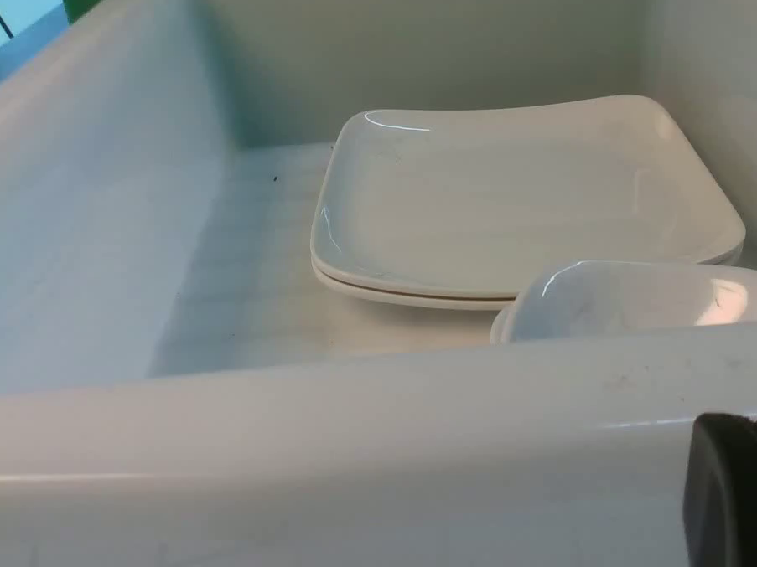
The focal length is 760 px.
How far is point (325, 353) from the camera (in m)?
0.378
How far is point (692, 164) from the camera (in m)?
0.466
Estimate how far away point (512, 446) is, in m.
0.139
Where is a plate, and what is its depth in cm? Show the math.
Location: (475, 197)
Opposite edges: (316, 212), (718, 188)
Apparent size = sqrt((718 - 316)^2 + (212 - 188)^2) = 403 px
Physical size: about 23.4 cm
Depth = focal length * physical size / apparent size = 760 * 23.4 / 403 = 44.1 cm
